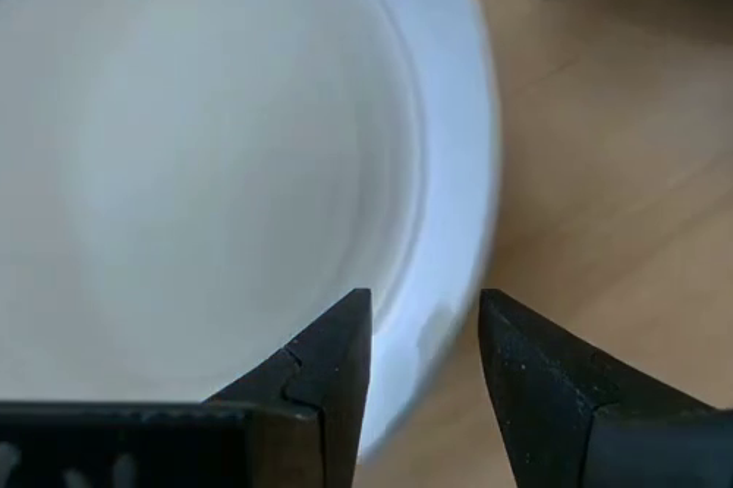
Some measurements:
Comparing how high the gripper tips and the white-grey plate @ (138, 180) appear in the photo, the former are lower.
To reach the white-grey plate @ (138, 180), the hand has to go left.
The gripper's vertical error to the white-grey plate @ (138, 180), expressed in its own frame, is 0.021 m up.
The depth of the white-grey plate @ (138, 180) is 0.138 m.
